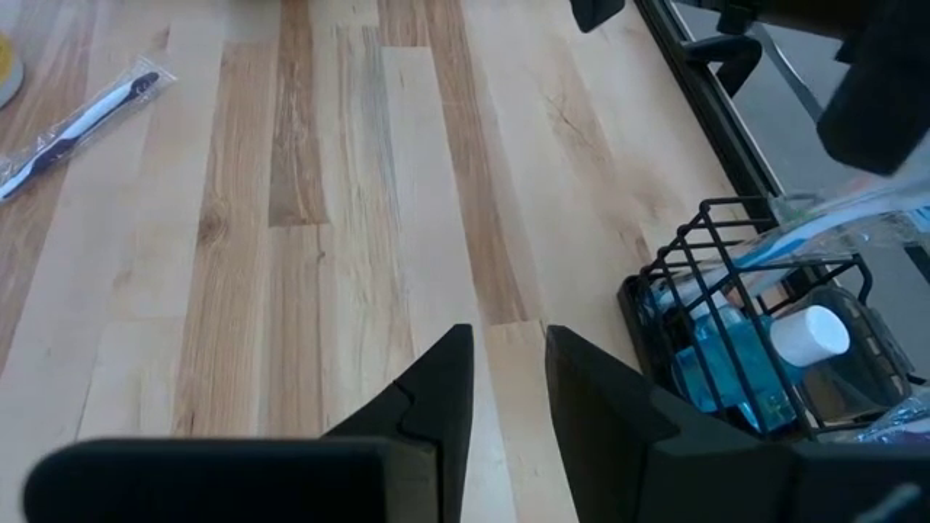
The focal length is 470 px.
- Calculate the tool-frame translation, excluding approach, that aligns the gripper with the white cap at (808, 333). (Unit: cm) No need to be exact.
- Right by 14cm / down by 5cm
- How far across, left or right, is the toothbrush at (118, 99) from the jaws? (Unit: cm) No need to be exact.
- Left by 27cm
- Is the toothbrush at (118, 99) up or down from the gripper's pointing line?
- Up
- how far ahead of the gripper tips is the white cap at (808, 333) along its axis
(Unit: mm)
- 86mm
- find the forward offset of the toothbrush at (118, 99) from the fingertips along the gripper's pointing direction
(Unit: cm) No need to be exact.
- 27cm
